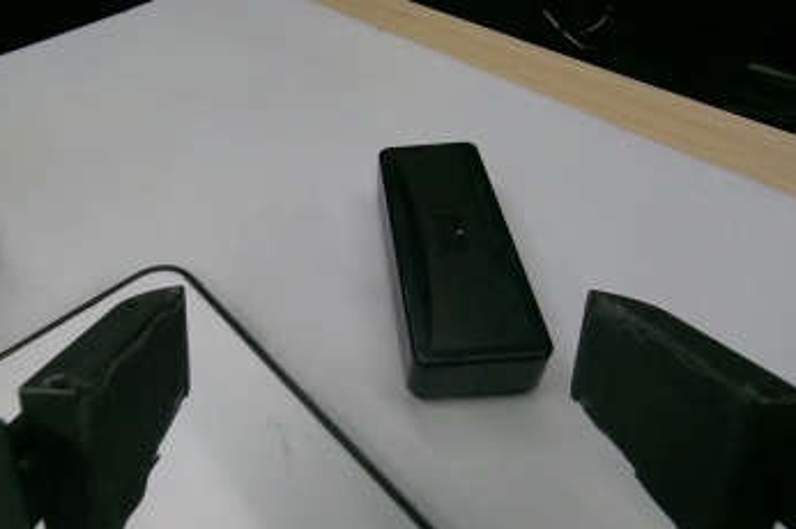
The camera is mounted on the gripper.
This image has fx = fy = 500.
how wide would u say the black oblong box is
I need it in cm. Just the number.
Answer: 4.9
Depth of the black oblong box from the viewer, in cm? Just the number.
Answer: 19.8
